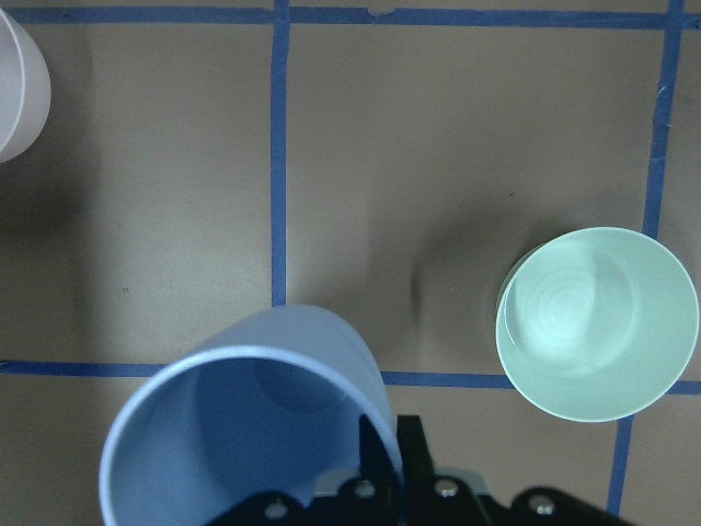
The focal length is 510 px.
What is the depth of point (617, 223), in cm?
33.4
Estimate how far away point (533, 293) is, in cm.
34.0
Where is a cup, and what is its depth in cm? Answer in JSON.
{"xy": [597, 311], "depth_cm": 34.1}
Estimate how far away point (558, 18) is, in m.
0.315
